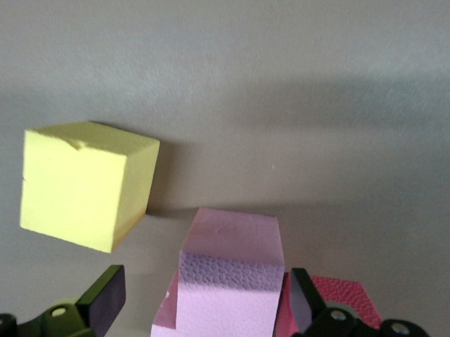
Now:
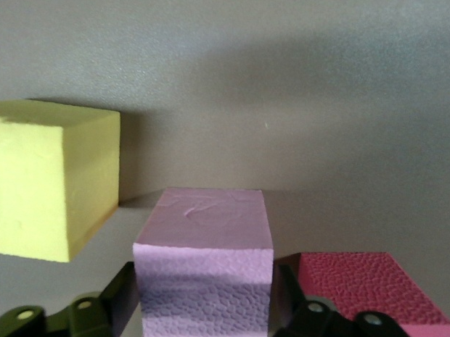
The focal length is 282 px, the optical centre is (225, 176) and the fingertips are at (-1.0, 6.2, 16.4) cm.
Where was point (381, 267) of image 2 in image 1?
[352, 294]
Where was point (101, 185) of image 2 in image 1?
[139, 197]
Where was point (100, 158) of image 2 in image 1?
[142, 176]
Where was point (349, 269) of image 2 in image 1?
[325, 291]
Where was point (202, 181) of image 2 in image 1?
[217, 203]
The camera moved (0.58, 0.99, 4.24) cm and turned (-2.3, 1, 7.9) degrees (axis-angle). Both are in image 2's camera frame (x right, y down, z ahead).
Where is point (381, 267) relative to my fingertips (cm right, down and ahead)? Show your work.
Match in image 1: (352, 294)
Lens distortion: small
With the camera's turn undone = (352, 294) rotated by (2.3, -1, -7.9) degrees = (358, 262)
Parallax in x = 358 − 381 = -23 px
Pixels from centre = 358 − 225 = 133 px
Depth = (focal length × move right − pixels from centre × move ahead) ÷ parallax = (282 × 0.58 − 133 × 4.24) ÷ (-23) = (163.56 − 563.92) ÷ (-23) = -400.36 ÷ (-23) = 17.4 cm
Right of the camera = (x − centre x) × depth ÷ focal length = (381 − 225) × 17.4 ÷ 282 = 9.6 cm
Down from the camera = (y − centre y) × depth ÷ focal length = (267 − 176) × 17.4 ÷ 282 = 5.6 cm
From the fingertips = (right, down, depth) − fingertips = (9.6, 5.6, 17.4) − (-1.0, 6.2, 16.4) = (10.6, -0.6, 1.0) cm
Between the fingers? no
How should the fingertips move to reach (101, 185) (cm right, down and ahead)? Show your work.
Match in image 1: (139, 197)
Lens distortion: small
With the camera's turn undone = (139, 197) rotated by (2.3, -1, -7.9) degrees = (137, 198)
Parallax in x = 137 − 101 = 36 px
Pixels from centre = 137 − 225 = -88 px
Depth = (focal length × move right − pixels from centre × move ahead) ÷ parallax = (282 × 0.58 − (-88) × 4.24) ÷ 36 = (163.56 − (-373.12)) ÷ 36 = 536.68 ÷ 36 = 14.9 cm
Right of the camera = (x − centre x) × depth ÷ focal length = (101 − 225) × 14.9 ÷ 282 = -6.6 cm
Down from the camera = (y − centre y) × depth ÷ focal length = (185 − 176) × 14.9 ÷ 282 = 0.5 cm
From the fingertips = (right, down, depth) − fingertips = (-6.6, 0.5, 14.9) − (-1.0, 6.2, 16.4) = (-5.6, -5.7, -1.5) cm
Between the fingers? no
